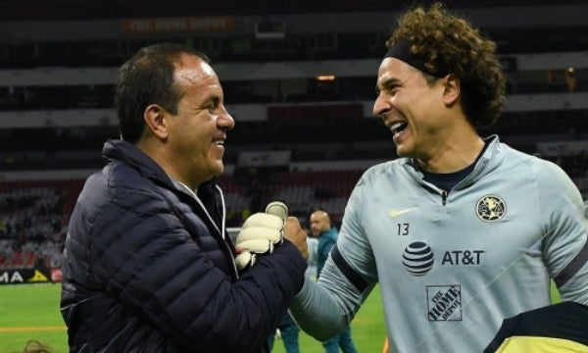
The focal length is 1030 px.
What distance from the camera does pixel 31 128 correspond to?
51.5 metres

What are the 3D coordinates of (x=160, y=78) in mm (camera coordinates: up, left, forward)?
(293, 402, 3088)

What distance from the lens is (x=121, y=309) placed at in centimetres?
291

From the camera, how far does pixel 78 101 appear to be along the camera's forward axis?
51312mm

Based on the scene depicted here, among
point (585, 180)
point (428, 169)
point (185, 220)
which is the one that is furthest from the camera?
point (585, 180)

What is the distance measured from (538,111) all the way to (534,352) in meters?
49.7

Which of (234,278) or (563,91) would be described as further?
(563,91)

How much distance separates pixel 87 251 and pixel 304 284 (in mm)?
818

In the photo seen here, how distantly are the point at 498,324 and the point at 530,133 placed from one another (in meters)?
47.9

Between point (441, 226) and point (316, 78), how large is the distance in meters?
49.5

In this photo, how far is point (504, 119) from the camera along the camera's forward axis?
50906 mm

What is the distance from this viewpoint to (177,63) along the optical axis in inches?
123

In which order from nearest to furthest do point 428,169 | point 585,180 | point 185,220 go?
point 185,220, point 428,169, point 585,180

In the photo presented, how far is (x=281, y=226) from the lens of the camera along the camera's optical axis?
3254 millimetres

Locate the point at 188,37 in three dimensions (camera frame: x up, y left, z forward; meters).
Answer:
(6.88, 5.23, 51.00)

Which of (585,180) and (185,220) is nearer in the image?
(185,220)

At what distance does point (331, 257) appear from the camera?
375 cm

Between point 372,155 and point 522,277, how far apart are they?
4581 cm

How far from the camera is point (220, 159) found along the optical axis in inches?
125

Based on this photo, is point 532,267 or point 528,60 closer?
point 532,267

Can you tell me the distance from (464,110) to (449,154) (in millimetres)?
177

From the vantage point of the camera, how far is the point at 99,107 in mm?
50719

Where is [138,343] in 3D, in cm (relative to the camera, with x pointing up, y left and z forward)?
(-47, 44, 289)
